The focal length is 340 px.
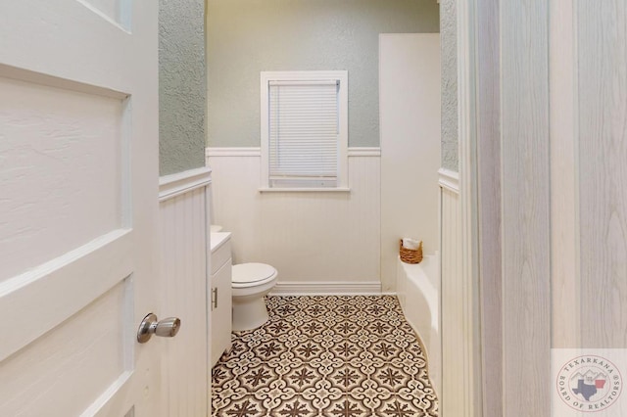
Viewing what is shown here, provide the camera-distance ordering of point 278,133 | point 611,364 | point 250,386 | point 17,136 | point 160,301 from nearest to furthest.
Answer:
point 17,136 → point 611,364 → point 160,301 → point 250,386 → point 278,133

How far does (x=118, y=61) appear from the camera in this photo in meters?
0.59

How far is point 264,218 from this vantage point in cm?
312

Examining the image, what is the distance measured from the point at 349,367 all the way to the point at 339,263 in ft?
3.93

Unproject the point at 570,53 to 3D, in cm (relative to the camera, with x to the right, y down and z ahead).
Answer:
(55, -33, 73)

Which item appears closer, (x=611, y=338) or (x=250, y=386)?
(x=611, y=338)

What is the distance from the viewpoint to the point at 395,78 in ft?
9.75

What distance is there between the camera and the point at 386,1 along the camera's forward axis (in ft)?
9.61

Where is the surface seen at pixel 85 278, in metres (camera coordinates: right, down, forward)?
(-0.34, 0.11, 0.51)

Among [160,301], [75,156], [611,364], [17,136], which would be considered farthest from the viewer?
[160,301]

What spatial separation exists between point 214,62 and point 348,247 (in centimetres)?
205

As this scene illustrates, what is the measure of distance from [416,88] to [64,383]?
121 inches

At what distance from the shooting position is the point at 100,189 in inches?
22.3

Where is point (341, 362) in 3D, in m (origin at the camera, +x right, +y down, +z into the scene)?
(0.17, 0.94, 2.08)

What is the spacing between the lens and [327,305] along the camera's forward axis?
2908 millimetres

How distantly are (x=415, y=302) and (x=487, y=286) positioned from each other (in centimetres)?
171

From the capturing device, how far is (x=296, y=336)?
240 centimetres

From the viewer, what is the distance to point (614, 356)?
73cm

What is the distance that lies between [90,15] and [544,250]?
974mm

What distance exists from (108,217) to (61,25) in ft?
0.97

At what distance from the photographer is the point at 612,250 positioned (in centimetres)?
72

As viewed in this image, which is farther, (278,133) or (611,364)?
(278,133)
